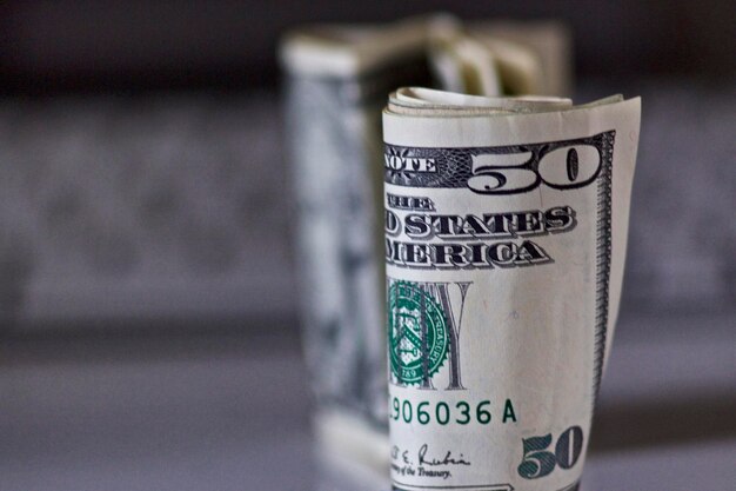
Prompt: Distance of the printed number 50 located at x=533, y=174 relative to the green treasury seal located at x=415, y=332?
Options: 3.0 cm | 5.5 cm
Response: 3.0 cm

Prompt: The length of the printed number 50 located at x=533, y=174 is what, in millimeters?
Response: 20 mm

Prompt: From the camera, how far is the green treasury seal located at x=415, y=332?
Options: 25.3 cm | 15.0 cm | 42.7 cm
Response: 25.3 cm

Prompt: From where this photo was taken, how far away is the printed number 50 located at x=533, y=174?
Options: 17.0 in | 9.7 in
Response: 9.7 in

